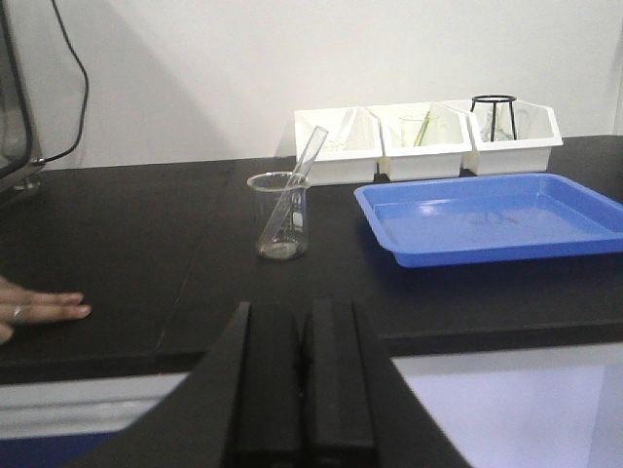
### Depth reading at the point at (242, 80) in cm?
It's about 108.1 centimeters away.

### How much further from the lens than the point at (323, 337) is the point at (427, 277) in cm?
44.1 centimeters more distance.

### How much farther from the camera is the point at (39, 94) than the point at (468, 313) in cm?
About 60.9 centimeters further away.

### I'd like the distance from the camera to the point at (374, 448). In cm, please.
The camera is 6.9 centimeters from the point at (374, 448).

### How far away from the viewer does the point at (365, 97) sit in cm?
About 109.7 centimeters from the camera.

